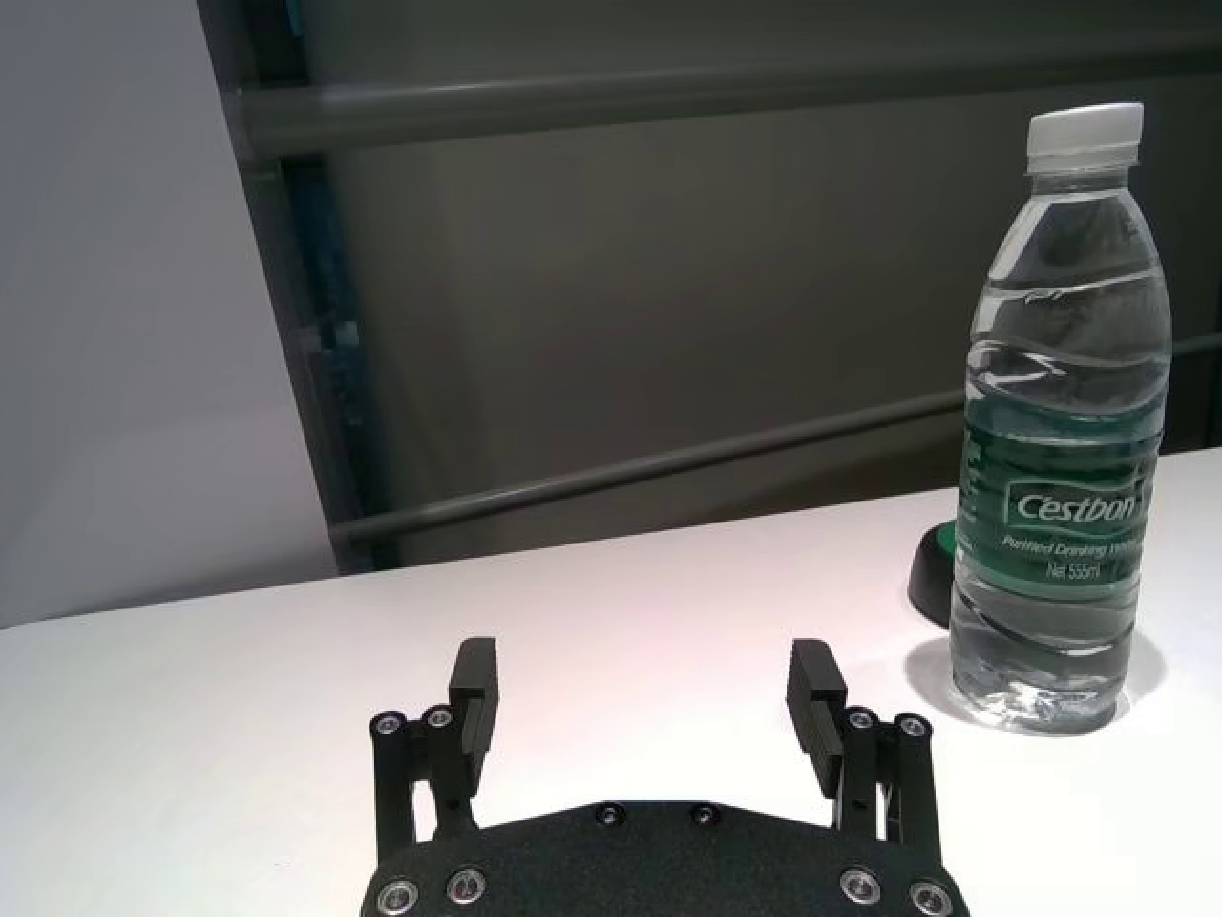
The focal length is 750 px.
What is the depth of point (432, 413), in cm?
87.1
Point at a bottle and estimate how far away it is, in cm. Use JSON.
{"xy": [1060, 461], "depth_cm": 25.7}
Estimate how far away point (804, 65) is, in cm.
70.7
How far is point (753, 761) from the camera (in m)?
0.293
